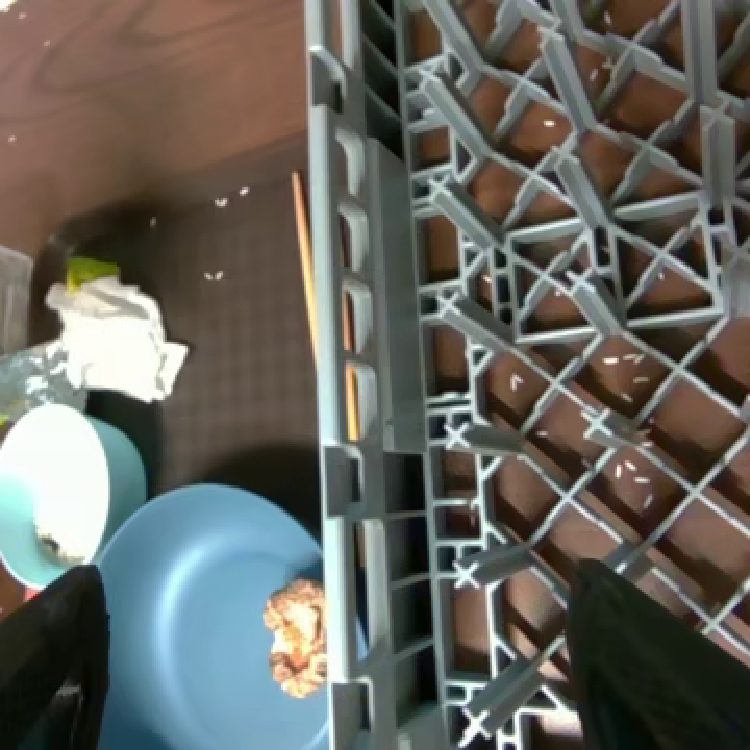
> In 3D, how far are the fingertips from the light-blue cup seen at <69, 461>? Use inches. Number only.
16.7
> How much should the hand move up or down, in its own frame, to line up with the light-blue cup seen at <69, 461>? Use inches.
7.2 down
